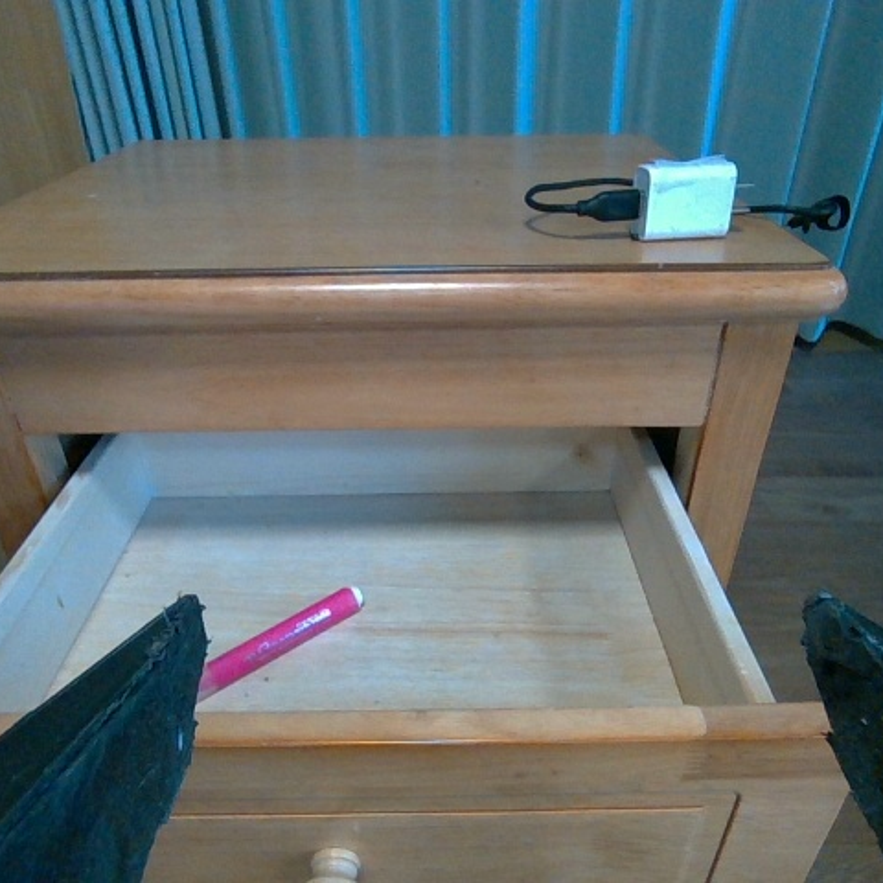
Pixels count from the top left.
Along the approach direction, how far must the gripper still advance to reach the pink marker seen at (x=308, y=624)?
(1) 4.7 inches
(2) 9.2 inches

(2) 9.2 inches

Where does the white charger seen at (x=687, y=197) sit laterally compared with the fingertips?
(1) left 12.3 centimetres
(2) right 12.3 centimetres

(2) right 12.3 centimetres

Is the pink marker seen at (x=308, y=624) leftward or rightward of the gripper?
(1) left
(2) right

(1) left

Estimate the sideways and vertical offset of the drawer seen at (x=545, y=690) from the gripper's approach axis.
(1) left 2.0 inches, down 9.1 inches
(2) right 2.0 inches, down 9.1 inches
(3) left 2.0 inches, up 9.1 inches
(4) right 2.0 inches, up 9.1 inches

(2) right 2.0 inches, down 9.1 inches

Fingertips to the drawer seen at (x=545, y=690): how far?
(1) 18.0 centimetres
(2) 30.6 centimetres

(2) 30.6 centimetres

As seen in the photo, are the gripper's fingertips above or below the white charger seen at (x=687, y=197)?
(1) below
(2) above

(1) below

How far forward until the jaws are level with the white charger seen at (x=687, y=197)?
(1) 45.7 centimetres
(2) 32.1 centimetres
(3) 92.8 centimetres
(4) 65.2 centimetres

(2) 32.1 centimetres

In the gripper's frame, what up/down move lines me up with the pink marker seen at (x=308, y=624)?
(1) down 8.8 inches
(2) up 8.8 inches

(1) down 8.8 inches

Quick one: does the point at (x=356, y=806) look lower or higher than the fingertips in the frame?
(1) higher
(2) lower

(2) lower

